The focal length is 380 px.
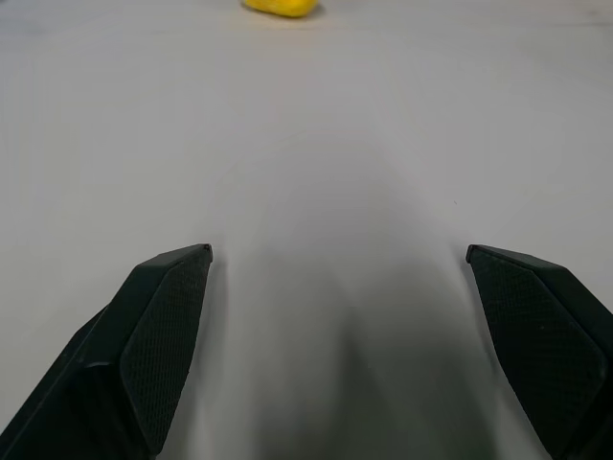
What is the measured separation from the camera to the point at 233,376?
92mm

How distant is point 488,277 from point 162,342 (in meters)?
0.073

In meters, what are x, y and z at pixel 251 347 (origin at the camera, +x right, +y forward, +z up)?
(-0.014, 0.097, -0.030)

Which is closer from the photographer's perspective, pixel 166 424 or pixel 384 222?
pixel 166 424

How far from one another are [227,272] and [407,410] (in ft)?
0.200

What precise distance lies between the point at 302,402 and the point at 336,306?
0.027m

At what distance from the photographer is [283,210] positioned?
13.1 cm

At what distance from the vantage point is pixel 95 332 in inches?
2.39

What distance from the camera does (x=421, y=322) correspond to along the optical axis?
102 mm

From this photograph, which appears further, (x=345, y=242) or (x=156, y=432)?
(x=345, y=242)

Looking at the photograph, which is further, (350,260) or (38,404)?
(350,260)

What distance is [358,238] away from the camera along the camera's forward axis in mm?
121

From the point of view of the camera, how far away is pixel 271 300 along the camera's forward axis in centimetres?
10.6

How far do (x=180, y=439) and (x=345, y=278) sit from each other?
0.058 meters

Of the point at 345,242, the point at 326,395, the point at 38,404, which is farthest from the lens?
the point at 345,242

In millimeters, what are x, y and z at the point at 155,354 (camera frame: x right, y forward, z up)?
(-26, 66, -22)

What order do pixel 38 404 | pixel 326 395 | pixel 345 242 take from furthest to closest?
pixel 345 242, pixel 326 395, pixel 38 404

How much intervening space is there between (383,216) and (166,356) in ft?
0.272

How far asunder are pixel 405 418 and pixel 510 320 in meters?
0.032

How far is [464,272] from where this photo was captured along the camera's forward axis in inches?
4.43

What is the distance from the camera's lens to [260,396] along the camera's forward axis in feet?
0.293

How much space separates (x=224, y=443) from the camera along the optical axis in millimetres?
82

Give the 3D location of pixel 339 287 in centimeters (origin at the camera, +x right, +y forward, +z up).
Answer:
(0.9, 10.9, -1.6)
